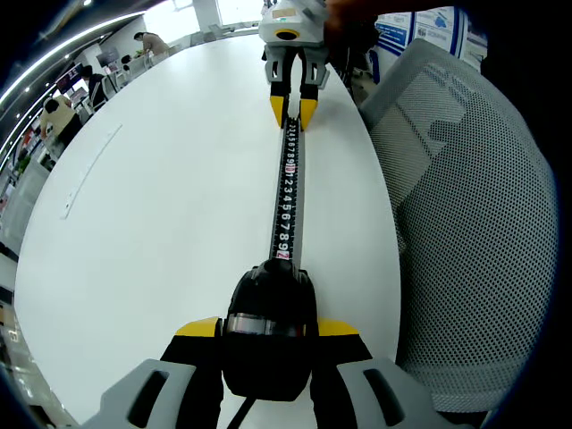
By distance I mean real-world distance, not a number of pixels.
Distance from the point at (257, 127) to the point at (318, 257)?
approx. 20.9 cm
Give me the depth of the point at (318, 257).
approx. 16.9 cm
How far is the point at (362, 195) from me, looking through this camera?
approx. 19.1 cm
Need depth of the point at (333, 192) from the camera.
approx. 19.5 cm
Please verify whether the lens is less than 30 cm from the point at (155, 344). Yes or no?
yes
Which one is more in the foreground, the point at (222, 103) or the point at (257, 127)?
the point at (257, 127)
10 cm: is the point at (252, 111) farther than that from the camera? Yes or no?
yes
